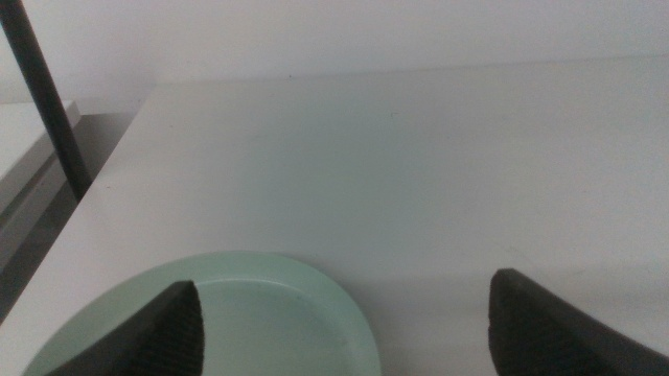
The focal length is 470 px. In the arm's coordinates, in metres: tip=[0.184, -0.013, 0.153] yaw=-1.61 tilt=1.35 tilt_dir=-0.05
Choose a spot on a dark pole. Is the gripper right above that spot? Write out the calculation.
Dark pole: at (17, 27)
Going straight down, the gripper lands: below the image
Gap right in the image ≈ -0.240 m
Gap up in the image ≈ 0.285 m
Image right, in the arm's axes = (cos(yaw), sin(yaw)) = (cos(-1.61), sin(-1.61)) = (-0.039, -0.999)
Image up, in the arm's axes = (-sin(yaw), cos(yaw)) = (0.999, -0.039)
Move = gap right * image right + gap up * image up = -0.240 * (-0.039, -0.999) + 0.285 * (0.999, -0.039) = (0.294, 0.229) m
New position = tip + move = (0.184, -0.013) + (0.294, 0.229) = (0.478, 0.216) m
Length of the move = sqrt(0.294^2 + 0.229^2) = 0.373 m
Lined up (within 0.02 m)? 0.373 >= 0.02, so no
